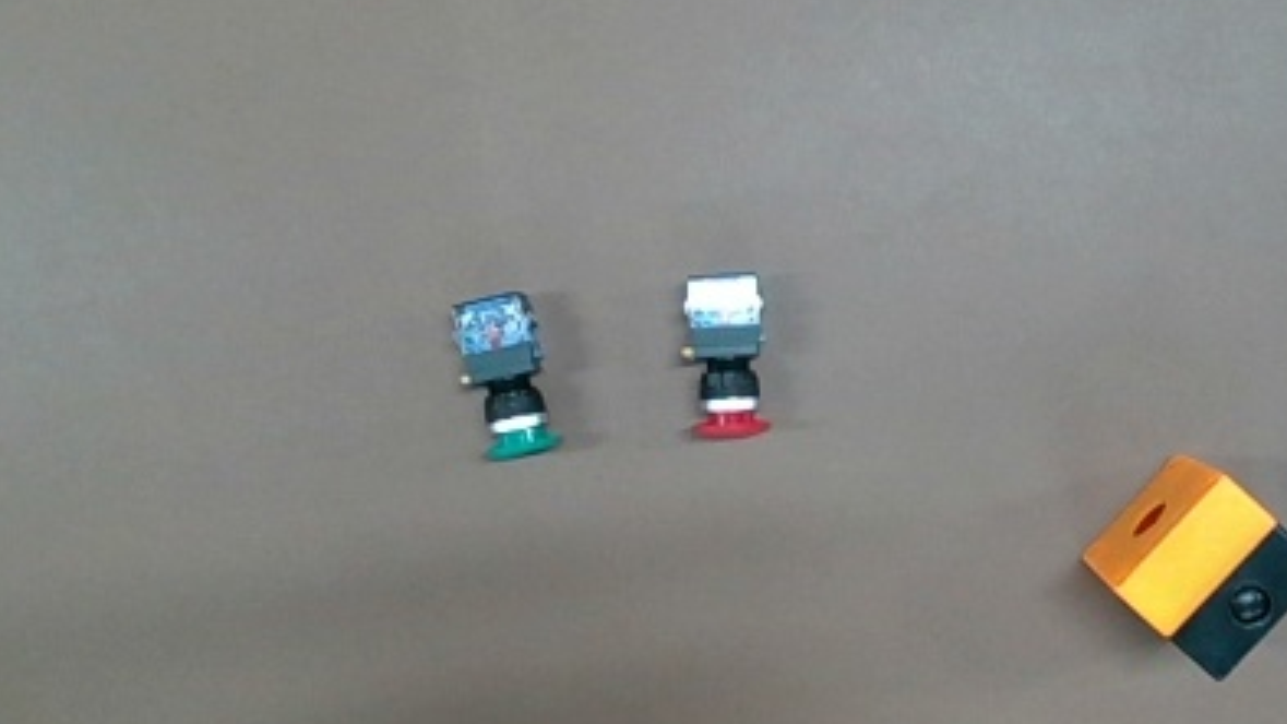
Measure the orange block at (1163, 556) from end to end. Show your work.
Real size ≈ 6.9 cm
Edges: (1125, 597), (1233, 483)
Size in pixels = √((1233 - 1125)² + (597 - 483)²) = 157 px
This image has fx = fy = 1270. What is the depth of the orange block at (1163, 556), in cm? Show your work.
Depth = focal length · real size / size in pixels = 1270 · 6.9 / 157 = 55.8 cm
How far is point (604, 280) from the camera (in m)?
0.635
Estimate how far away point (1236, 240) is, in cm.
62.0
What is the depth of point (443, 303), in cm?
63.9
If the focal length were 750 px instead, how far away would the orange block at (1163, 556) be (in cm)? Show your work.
Depth = focal length · real size / size in pixels = 750 · 6.9 / 157 = 33.0 cm
